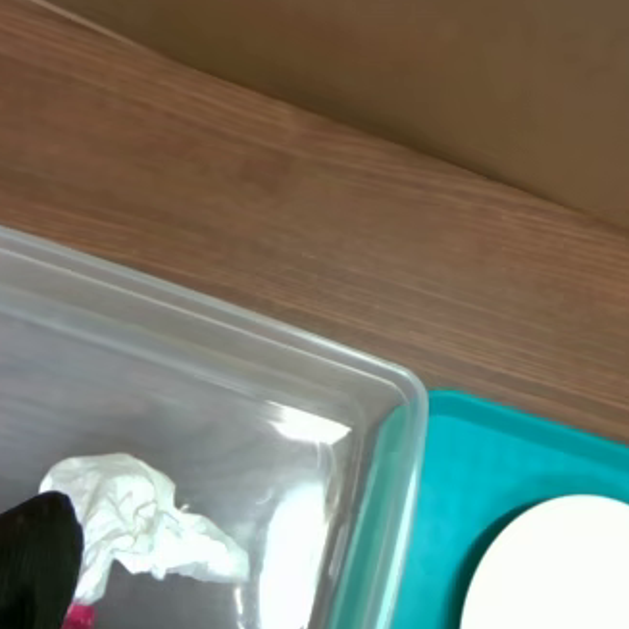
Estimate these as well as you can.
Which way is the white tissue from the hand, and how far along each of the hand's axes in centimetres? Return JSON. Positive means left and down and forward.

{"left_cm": 11.2, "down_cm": 17.5, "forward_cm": 16.3}

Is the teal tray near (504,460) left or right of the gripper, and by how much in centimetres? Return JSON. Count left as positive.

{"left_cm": -8.5}

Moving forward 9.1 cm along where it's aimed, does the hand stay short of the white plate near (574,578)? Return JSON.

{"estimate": true}

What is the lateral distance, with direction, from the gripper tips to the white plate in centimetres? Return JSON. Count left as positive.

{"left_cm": -12.8}

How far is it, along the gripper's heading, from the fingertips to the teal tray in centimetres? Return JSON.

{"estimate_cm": 26.9}

